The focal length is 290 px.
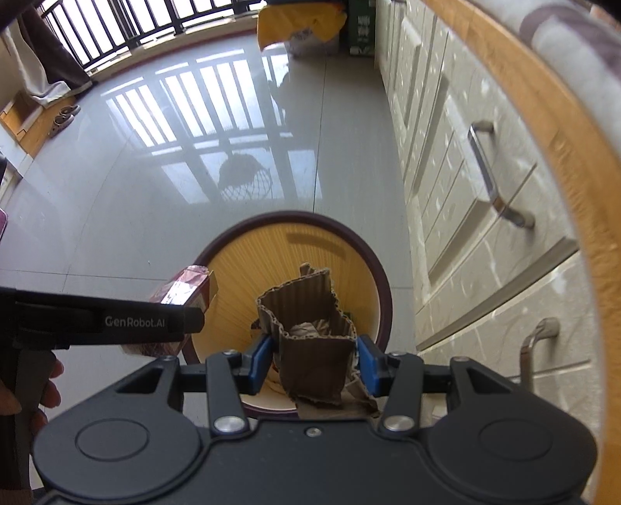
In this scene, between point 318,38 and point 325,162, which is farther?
point 318,38

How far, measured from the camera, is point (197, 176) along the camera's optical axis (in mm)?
782

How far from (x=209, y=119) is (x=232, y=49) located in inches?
27.86

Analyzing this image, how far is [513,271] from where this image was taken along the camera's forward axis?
0.578 feet

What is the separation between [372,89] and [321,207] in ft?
1.86

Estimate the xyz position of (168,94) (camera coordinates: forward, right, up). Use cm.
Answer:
(105.1, -70.3, 83.1)

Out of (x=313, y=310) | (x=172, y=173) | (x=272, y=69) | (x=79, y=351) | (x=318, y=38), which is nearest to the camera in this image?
(x=313, y=310)

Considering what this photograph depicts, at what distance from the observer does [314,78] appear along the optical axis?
94.6 centimetres

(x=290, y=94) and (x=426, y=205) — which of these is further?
(x=290, y=94)

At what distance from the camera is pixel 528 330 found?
15.2 centimetres

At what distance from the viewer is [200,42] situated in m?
1.30

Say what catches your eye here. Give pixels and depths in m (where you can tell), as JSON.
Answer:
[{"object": "red pack", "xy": [183, 296], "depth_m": 0.206}, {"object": "yellow cloth", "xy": [295, 19]}]

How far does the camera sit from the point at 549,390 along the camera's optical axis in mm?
116

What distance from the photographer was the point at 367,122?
2.650ft

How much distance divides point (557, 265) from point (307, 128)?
833mm

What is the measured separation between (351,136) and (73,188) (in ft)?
3.75

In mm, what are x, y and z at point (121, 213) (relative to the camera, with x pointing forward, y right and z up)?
(762, -627, 181)

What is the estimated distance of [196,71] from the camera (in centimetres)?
111.9
